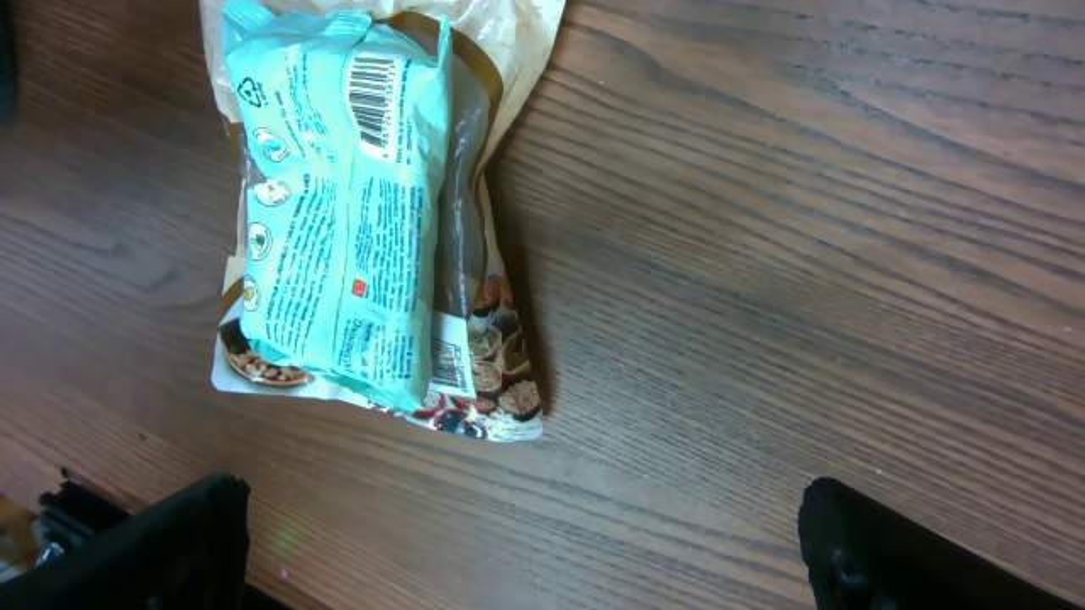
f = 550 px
The distance between the lens and the barcode at (375,70) is 15.0 cm.
Measured point to point, the barcode at (375,70) and the green packet at (341,87) are 1.3 cm apart.
In this image, the depth of the green packet at (341,87) is roughly 15.5 cm.
Tip to tip, the barcode at (375,70) measures about 2.3 cm.
